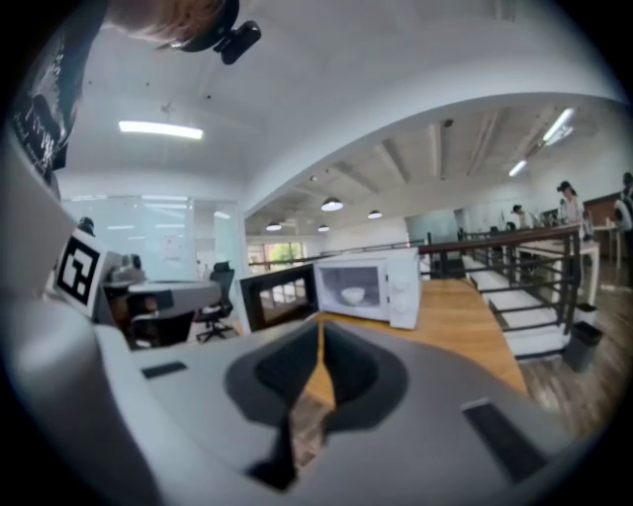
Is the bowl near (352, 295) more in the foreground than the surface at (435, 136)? Yes.
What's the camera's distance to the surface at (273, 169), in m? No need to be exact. ~2.33 meters.
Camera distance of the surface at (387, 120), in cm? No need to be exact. ~106 centimeters.
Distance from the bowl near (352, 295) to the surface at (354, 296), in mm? ~11 millimeters.
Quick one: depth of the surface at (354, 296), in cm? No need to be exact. ~58 centimeters.
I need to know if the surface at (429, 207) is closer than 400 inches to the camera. Yes.
